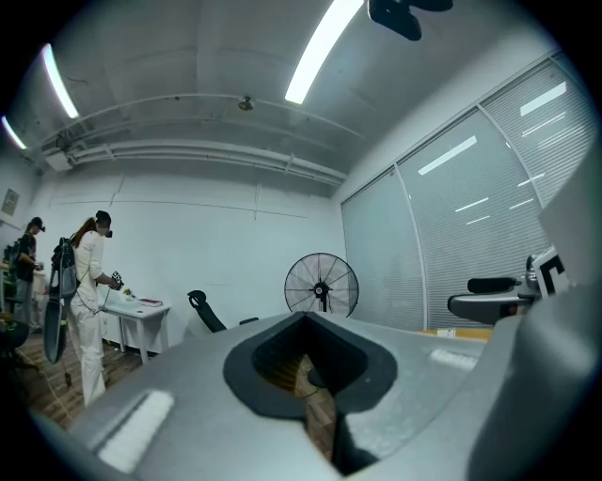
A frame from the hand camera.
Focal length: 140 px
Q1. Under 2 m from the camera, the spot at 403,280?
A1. Yes

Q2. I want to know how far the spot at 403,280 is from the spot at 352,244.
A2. 0.87 m

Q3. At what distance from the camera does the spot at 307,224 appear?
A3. 2.18 m

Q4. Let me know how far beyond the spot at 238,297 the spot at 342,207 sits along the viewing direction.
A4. 0.58 m

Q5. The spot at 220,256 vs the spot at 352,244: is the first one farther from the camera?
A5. No

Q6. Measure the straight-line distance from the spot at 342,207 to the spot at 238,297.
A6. 1.96 m

